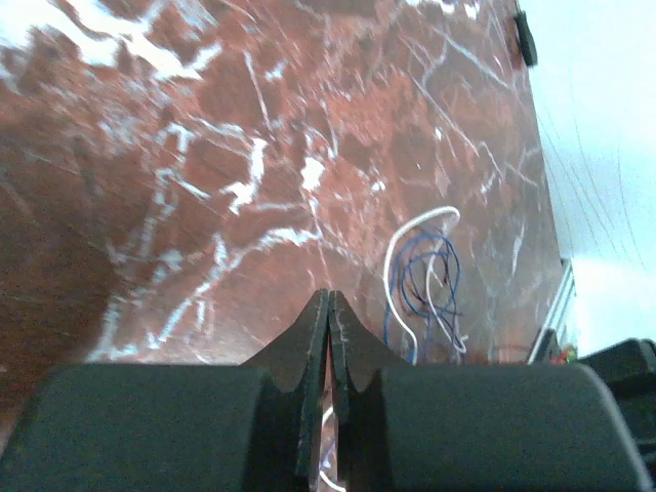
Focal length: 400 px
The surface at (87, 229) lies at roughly 14 centimeters from the camera.
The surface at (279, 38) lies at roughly 21 centimeters from the camera.
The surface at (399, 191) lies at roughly 29 centimeters from the camera.
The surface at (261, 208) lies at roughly 20 centimeters from the camera.
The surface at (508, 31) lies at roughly 52 centimeters from the camera.
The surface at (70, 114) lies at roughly 14 centimeters from the camera.
